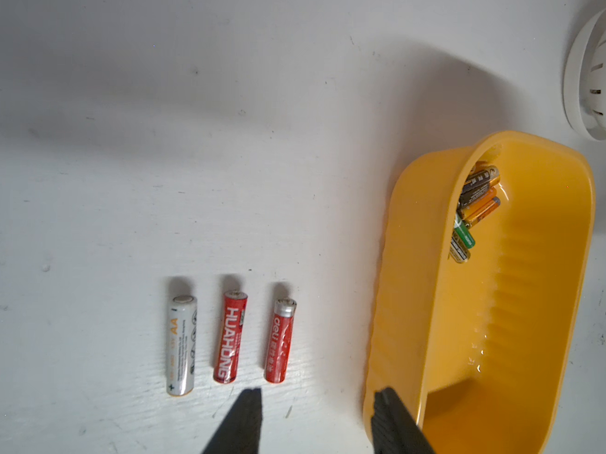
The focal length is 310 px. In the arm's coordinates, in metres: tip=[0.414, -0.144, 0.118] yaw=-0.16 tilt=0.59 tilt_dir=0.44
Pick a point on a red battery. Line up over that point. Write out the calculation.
Red battery: pixel (233, 298)
Spot straight below the gripper: (241, 300)
Offset right in the image ≈ -0.004 m
Offset up in the image ≈ 0.001 m
Image right, in the arm's axes = (cos(yaw), sin(yaw)) = (cos(-0.16), sin(-0.16)) = (0.987, -0.159)
Image up, in the arm's axes = (-sin(yaw), cos(yaw)) = (0.159, 0.987)
Move = offset right · image right + offset up · image up = -0.004 · (0.987, -0.159) + 0.001 · (0.159, 0.987) = (-0.004, 0.002) m
Target = tip + move = (0.414, -0.144) + (-0.004, 0.002) = (0.410, -0.142) m
Distance to move = √((-0.004)² + 0.002²) = 0.004 m
Lined up to begin with (within 0.02 m)? 0.004 < 0.02, so yes
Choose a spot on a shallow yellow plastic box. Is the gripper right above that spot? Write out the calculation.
Shallow yellow plastic box: pixel (473, 325)
Spot straight below the gripper: (241, 300)
Offset right in the image ≈ 0.213 m
Offset up in the image ≈ -0.064 m
Image right, in the arm's axes = (cos(yaw), sin(yaw)) = (cos(-0.16), sin(-0.16)) = (0.987, -0.159)
Image up, in the arm's axes = (-sin(yaw), cos(yaw)) = (0.159, 0.987)
Move = offset right · image right + offset up · image up = 0.213 · (0.987, -0.159) + (-0.064) · (0.159, 0.987) = (0.200, -0.097) m
Target = tip + move = (0.414, -0.144) + (0.200, -0.097) = (0.614, -0.241) m
Distance to move = √(0.200² + (-0.097)²) = 0.222 m
Lined up (within 0.02 m)? 0.222 ≥ 0.02, so no
